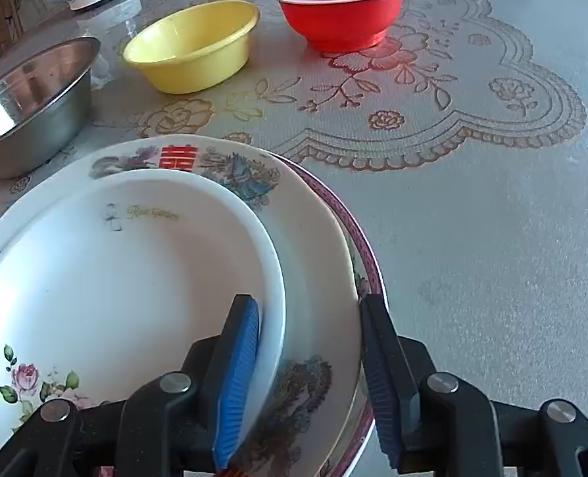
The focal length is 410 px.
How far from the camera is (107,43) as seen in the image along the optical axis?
1.402ft

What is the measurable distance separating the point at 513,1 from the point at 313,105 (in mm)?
278

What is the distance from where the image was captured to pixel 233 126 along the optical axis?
25.8 cm

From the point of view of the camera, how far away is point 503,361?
0.14 m

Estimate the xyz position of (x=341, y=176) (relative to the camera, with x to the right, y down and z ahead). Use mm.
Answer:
(25, -33, 212)

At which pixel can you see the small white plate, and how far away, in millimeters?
[106,286], 170 millimeters

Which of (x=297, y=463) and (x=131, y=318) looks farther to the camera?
(x=131, y=318)

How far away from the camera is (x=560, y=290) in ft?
0.49

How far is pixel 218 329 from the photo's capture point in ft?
0.48

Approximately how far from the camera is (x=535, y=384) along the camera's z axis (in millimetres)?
129

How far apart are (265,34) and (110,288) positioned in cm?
28.1

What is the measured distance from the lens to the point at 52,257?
0.577 feet

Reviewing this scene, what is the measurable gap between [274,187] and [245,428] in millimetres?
92

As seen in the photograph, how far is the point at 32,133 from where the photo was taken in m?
0.24

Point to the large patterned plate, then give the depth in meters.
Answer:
[310,246], 0.138 meters

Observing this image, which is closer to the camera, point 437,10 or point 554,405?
point 554,405

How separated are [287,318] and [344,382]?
2.9 centimetres

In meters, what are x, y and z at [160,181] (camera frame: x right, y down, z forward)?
(-0.060, -0.025, 0.174)

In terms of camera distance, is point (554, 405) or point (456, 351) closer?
point (554, 405)
